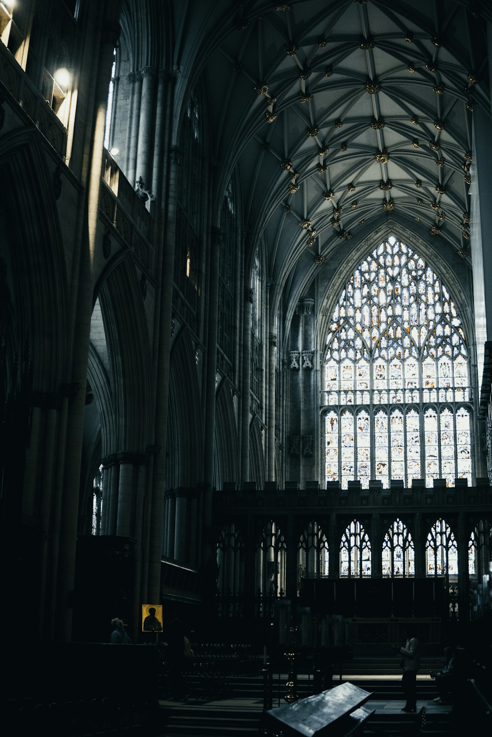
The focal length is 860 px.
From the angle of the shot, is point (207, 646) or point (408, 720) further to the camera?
point (207, 646)

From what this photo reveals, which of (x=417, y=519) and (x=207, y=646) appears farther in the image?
(x=417, y=519)

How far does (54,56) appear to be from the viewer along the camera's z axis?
52.1 ft

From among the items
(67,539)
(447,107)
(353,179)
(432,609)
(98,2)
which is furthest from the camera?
(353,179)

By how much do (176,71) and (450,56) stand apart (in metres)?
9.39

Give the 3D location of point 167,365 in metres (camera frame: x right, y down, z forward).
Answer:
(-1.86, -0.08, 20.34)

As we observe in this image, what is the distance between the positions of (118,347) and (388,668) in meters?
9.64

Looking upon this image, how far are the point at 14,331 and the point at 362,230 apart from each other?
26.9 meters

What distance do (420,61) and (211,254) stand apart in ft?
30.3

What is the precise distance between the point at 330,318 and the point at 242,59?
15858mm

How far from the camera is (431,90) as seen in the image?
29.5m

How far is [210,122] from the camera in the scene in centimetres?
2661

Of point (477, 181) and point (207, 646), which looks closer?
point (207, 646)

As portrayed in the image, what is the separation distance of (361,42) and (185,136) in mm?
6816

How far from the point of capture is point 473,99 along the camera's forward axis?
25.8 m

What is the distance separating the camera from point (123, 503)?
1903 cm

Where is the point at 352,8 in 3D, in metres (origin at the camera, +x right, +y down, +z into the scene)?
(3.24, -10.98, 26.05)

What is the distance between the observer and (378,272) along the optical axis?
39375 millimetres

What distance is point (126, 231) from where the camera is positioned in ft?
61.3

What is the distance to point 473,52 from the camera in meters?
24.9

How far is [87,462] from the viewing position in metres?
26.5

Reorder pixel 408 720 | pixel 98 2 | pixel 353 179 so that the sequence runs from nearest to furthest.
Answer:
pixel 408 720 → pixel 98 2 → pixel 353 179

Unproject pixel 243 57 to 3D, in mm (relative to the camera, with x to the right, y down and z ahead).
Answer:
(-67, -9460, 25984)
